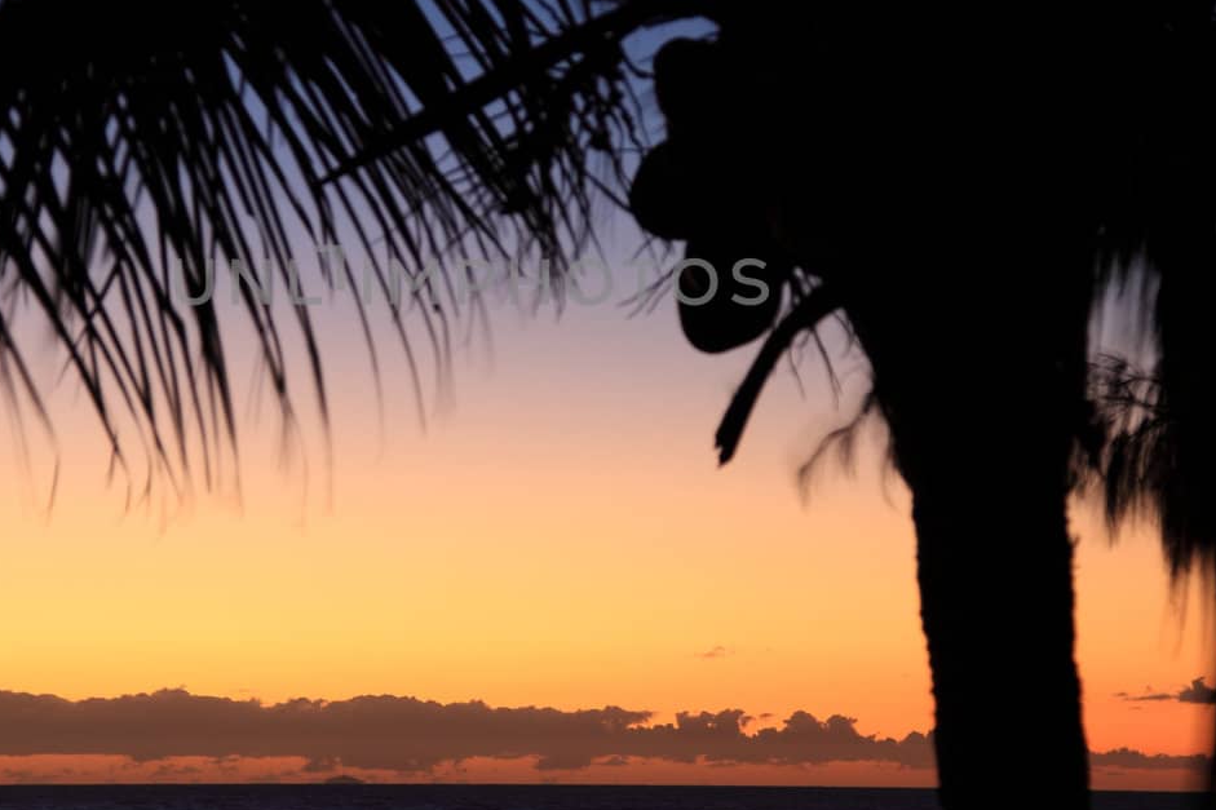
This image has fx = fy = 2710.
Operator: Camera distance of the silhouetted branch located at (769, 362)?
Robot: 4940 millimetres
